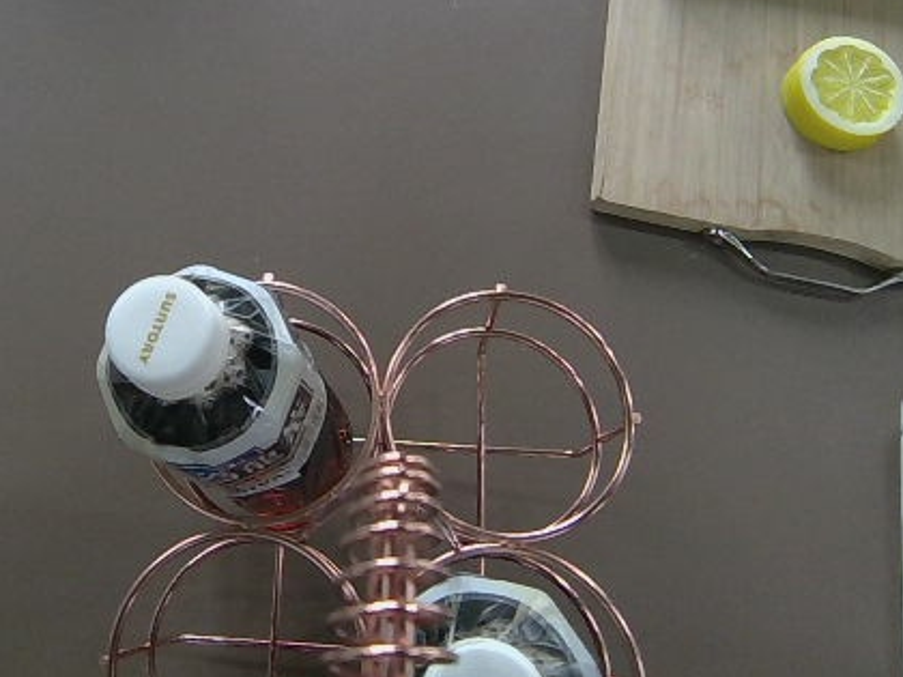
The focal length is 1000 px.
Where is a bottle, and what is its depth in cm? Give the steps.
Location: (254, 452)
Endpoints: (136, 449), (301, 344)
Size in the image = √((301 − 136)² + (449 − 344)²) = 196 px
True size ≈ 6.3 cm
Distance = focal length × true size / size in the image = 1000 × 6.3 / 196 = 32.1 cm
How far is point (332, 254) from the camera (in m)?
0.519
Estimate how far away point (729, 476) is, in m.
0.490
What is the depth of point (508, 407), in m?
0.496
